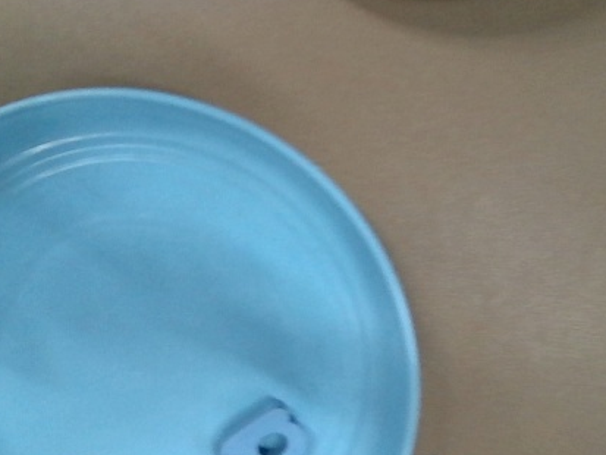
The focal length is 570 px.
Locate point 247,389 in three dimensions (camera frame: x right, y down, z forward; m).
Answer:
(-0.021, 0.060, 0.205)

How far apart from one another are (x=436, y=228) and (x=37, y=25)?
6.09 inches

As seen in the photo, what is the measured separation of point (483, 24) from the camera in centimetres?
19.6

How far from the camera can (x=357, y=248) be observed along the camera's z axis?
0.186m

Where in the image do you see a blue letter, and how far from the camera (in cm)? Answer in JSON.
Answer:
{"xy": [261, 445], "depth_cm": 20.6}

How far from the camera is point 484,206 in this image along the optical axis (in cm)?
20.2

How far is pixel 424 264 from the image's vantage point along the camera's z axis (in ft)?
0.669

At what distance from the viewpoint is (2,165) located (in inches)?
7.32

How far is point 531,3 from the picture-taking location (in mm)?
195

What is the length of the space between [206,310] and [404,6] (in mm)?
125

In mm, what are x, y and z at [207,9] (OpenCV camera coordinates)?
(-32, -73, 195)

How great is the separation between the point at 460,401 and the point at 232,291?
0.094 metres

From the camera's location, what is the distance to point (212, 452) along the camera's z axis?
20.8 centimetres

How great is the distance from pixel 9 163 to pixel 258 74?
0.290ft

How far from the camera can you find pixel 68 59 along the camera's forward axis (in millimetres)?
196
